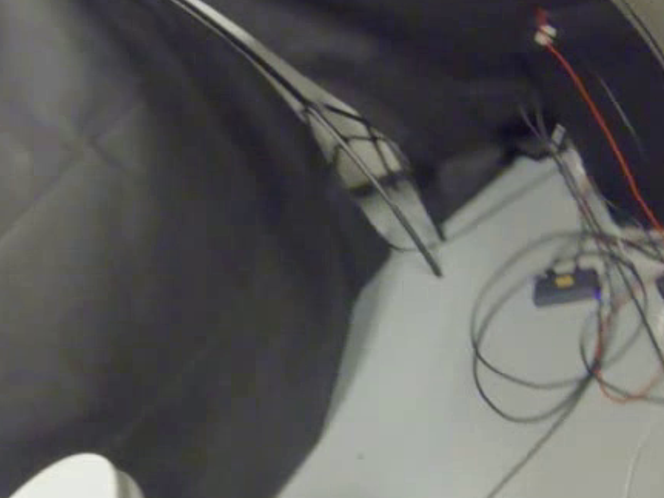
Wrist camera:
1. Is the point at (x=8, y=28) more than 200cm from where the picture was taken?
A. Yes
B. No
B
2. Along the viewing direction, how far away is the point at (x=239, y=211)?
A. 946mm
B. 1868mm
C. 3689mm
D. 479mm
A
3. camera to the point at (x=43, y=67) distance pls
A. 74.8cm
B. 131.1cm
A
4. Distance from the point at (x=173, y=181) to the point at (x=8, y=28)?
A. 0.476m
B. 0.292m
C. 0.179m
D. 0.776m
A
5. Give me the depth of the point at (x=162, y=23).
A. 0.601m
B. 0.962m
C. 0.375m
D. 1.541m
B
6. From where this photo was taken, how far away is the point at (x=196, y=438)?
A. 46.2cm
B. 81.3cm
B
